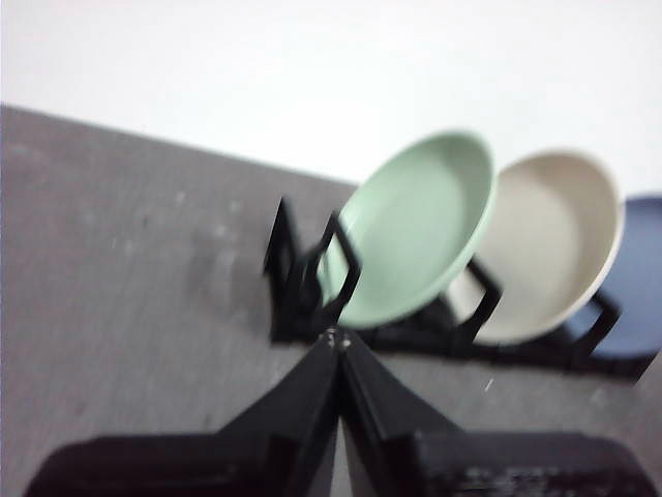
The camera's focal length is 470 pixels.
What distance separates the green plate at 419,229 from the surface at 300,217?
23.7 centimeters
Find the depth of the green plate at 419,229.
42.8 centimeters
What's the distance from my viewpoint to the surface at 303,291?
41.1 centimeters
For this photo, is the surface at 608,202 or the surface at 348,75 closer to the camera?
the surface at 608,202
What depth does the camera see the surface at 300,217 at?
62.8 centimeters
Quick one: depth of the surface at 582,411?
42.8 centimeters
